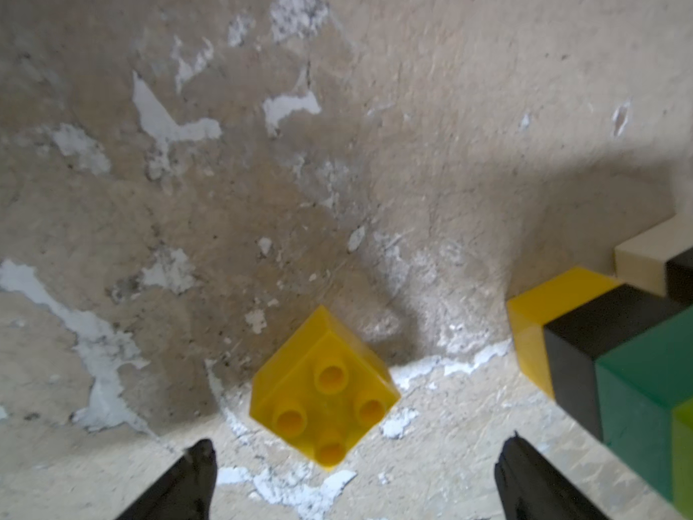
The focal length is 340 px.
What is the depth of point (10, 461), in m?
0.099
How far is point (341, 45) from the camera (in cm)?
9.1
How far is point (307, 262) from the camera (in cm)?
10.4
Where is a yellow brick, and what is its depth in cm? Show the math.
Pixel: (324, 389)
Endpoints: (277, 351), (364, 433)
Span in the image = sqrt((364 - 277)^2 + (433 - 351)^2) = 120 px
Real span: about 3.5 cm
Distance = focal length * real span / span in the image = 340 * 3.5 / 120 = 9.9 cm
